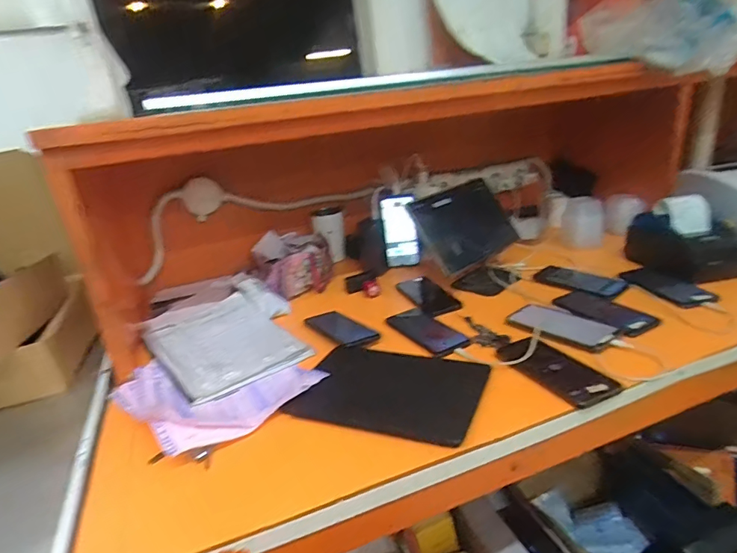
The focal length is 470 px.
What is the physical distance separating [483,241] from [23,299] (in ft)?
3.035

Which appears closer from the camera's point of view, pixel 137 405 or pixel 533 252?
pixel 137 405

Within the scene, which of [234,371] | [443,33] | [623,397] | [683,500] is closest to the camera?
[623,397]

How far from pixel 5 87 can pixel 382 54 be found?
0.823m

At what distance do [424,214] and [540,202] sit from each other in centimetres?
33.7

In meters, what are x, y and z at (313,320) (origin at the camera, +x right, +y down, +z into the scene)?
(-0.105, 0.083, 0.902)

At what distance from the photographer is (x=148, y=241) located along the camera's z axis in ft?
3.446

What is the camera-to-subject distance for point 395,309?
2.986 ft

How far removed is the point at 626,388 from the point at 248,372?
21.25 inches

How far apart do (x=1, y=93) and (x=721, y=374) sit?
1391mm

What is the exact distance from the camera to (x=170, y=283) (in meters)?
1.089

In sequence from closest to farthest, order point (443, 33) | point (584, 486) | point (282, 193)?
1. point (584, 486)
2. point (443, 33)
3. point (282, 193)

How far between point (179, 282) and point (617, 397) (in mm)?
910

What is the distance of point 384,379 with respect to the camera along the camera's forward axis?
801mm

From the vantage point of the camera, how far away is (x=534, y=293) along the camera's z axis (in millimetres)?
915

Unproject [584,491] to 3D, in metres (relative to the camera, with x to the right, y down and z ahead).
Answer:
(0.510, 0.508, 1.118)

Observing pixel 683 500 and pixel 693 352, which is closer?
pixel 693 352

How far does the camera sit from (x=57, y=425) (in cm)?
74.4

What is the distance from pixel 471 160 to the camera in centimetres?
137.9

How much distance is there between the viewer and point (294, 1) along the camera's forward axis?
1.320 metres

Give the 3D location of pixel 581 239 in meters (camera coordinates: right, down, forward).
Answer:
(0.538, -0.094, 1.195)

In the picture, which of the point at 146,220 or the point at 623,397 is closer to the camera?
the point at 623,397

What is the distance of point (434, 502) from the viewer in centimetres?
59.4
